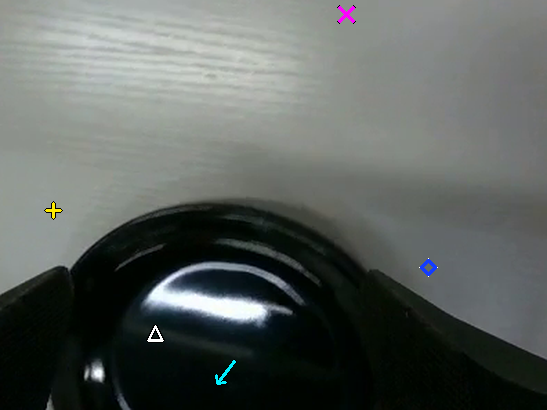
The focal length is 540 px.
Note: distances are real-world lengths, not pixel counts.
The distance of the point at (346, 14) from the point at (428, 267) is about 99 mm.
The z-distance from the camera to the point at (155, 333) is 217 mm.
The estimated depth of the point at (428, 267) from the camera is 211 mm.
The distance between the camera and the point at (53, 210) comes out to 226 mm.
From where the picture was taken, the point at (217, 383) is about 219 mm away.
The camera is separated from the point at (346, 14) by 195 mm.
